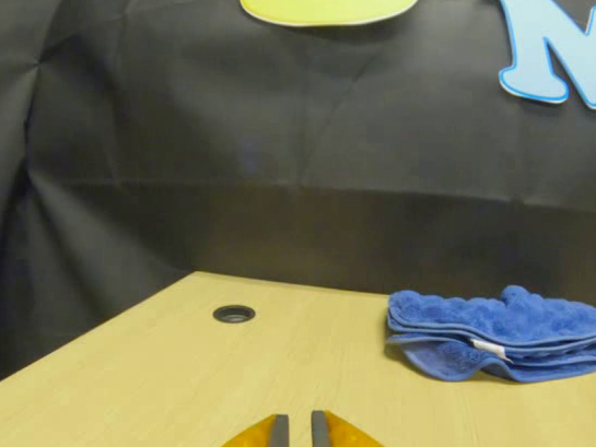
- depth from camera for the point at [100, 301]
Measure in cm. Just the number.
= 62.4
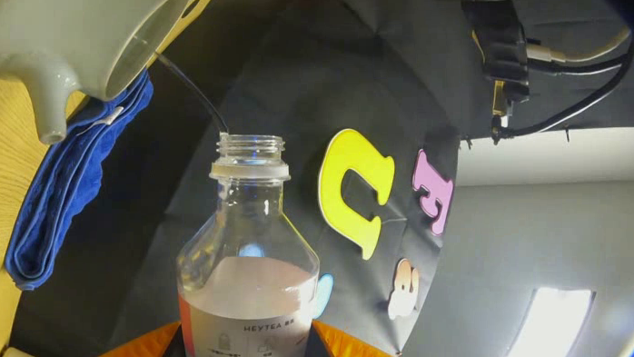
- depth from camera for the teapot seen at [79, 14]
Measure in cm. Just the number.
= 4.3
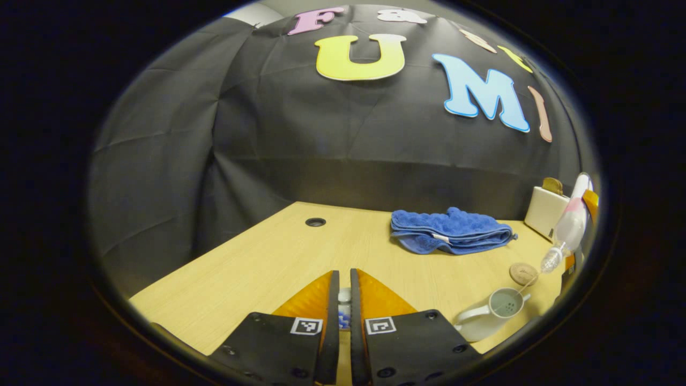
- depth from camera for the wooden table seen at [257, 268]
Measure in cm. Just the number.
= 26.1
